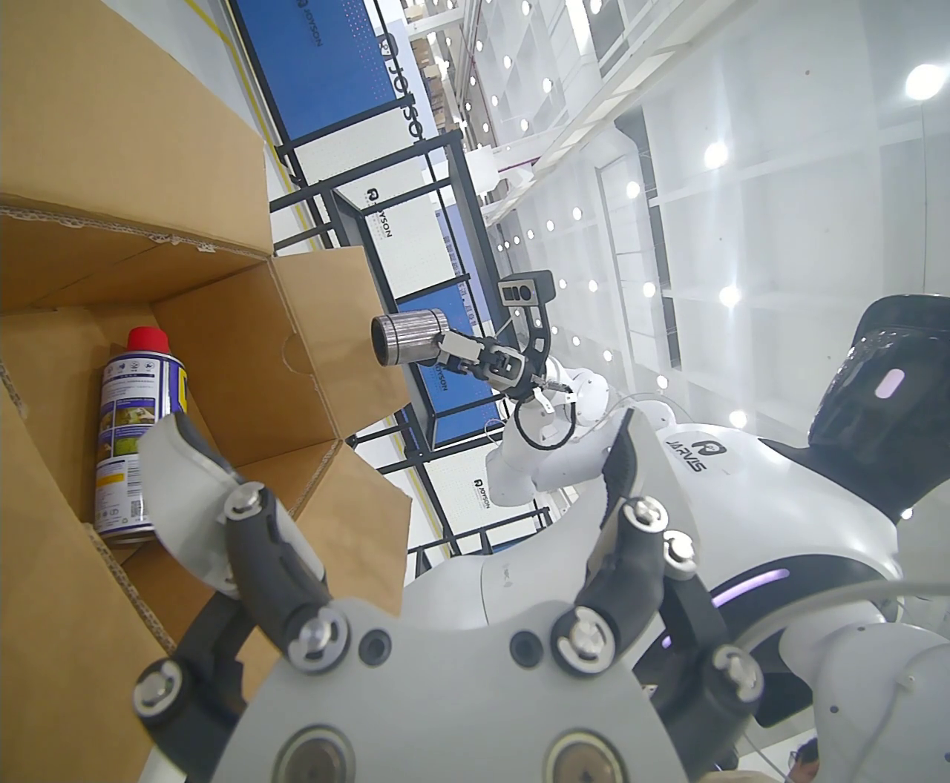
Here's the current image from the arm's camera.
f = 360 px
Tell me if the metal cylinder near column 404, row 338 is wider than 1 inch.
yep
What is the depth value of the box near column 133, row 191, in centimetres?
20.2
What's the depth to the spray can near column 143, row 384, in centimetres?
29.2
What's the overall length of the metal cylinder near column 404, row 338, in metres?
0.075
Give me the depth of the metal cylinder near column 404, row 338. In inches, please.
14.3
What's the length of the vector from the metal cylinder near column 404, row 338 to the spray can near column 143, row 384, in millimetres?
231
